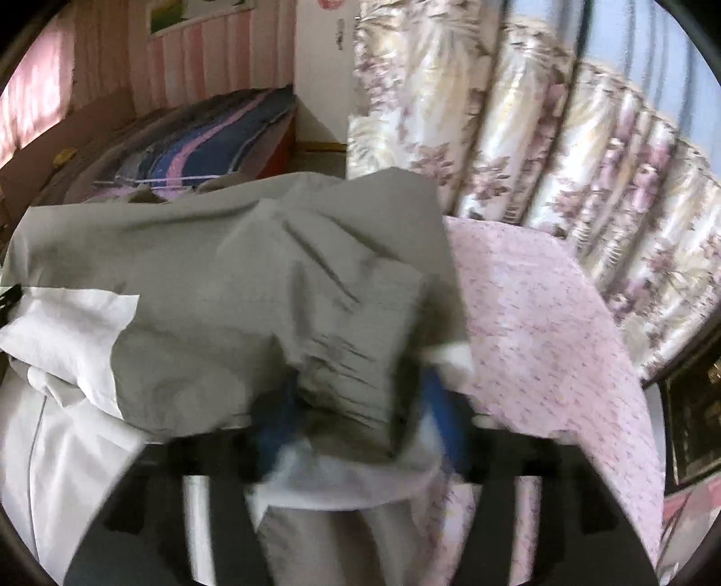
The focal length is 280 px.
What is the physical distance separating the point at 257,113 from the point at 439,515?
1.828 m

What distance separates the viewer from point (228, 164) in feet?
2.962

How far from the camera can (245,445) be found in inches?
2.58

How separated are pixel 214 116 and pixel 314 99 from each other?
2.874 ft

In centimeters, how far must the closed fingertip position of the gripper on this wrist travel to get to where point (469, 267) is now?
14.8

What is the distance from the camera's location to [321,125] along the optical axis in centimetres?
200.3

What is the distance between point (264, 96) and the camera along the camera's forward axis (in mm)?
1714

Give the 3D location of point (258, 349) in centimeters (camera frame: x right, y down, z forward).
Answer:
(-4.7, 2.4, 12.0)

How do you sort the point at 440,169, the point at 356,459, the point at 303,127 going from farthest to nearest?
1. the point at 303,127
2. the point at 440,169
3. the point at 356,459

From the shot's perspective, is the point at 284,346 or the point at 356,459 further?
the point at 284,346

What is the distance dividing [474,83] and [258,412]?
0.948 feet

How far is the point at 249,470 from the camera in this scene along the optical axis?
0.061 m

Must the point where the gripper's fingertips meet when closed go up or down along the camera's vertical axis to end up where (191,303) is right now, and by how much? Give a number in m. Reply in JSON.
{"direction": "up", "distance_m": 0.032}

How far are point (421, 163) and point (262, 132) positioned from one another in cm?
123.3

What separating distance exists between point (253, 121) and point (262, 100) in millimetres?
692

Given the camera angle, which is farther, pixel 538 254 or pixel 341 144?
pixel 341 144

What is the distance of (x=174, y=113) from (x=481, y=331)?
276.7 centimetres

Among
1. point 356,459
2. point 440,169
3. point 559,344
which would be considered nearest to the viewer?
point 356,459

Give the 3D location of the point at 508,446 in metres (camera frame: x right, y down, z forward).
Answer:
(0.041, 0.042, 0.061)

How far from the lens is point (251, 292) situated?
133 millimetres

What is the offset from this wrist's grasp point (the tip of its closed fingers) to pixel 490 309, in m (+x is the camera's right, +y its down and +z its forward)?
(0.099, -0.026, 0.070)

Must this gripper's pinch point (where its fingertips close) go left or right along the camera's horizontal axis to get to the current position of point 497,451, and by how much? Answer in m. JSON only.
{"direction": "right", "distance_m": 0.035}

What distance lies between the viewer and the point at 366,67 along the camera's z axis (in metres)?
0.230

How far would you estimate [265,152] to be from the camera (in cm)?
121.6

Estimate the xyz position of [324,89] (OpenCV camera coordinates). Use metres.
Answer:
(-0.299, -1.649, 1.756)

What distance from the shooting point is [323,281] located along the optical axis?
4.94 inches
